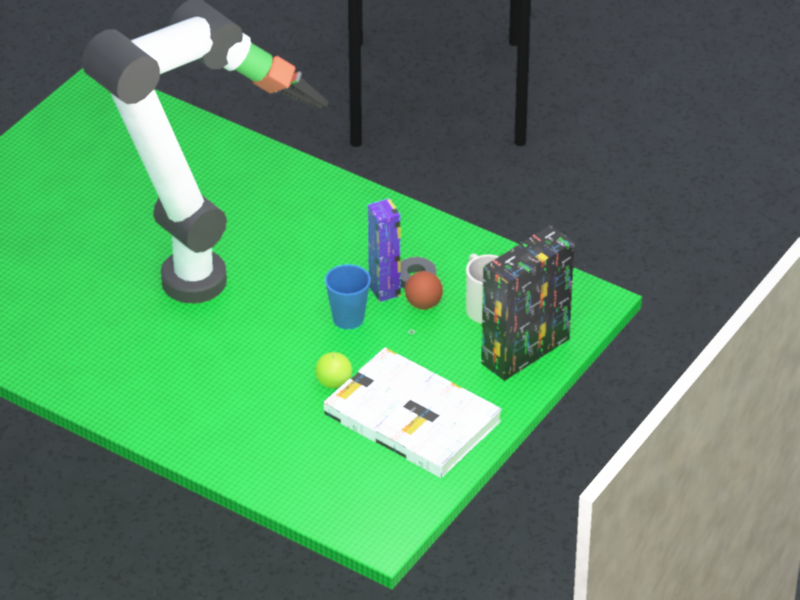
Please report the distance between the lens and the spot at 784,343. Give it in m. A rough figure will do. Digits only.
4.7
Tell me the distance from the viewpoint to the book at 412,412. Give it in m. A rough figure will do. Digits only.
4.8
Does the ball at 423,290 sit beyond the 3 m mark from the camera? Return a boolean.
true
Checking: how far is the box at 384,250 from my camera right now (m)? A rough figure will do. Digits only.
5.0
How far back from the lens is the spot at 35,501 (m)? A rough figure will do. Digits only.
5.9
